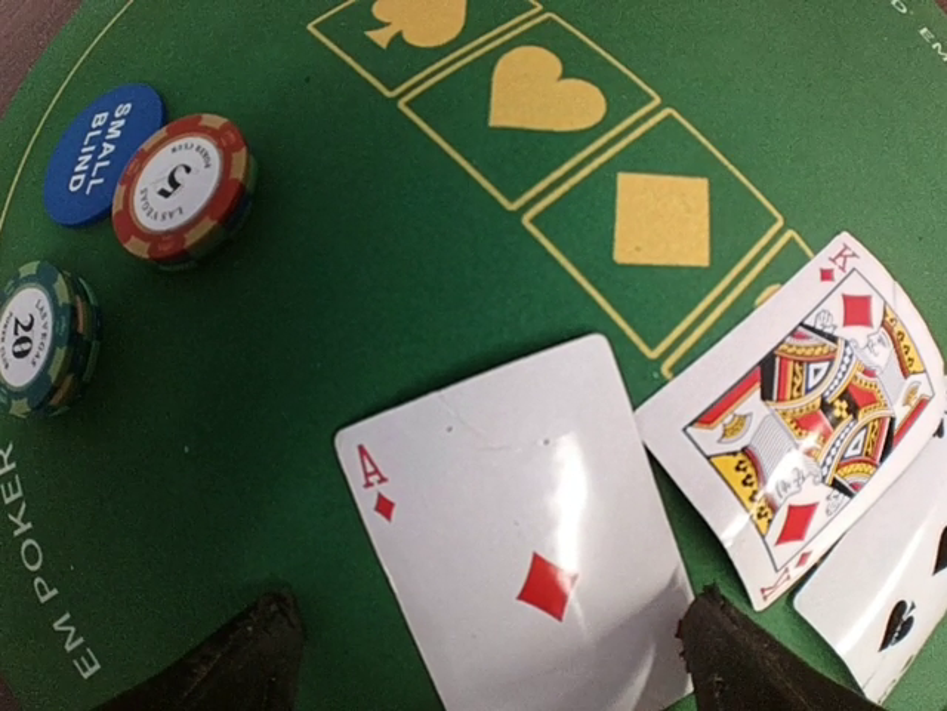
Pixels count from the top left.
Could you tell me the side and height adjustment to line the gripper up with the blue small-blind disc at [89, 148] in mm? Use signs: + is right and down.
(-121, -102)
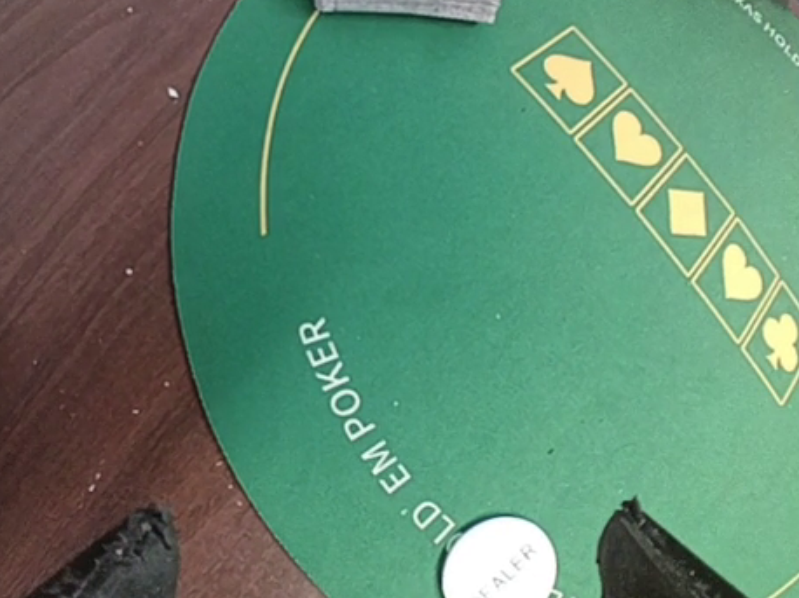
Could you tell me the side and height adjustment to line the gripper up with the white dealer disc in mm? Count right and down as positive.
(44, 111)
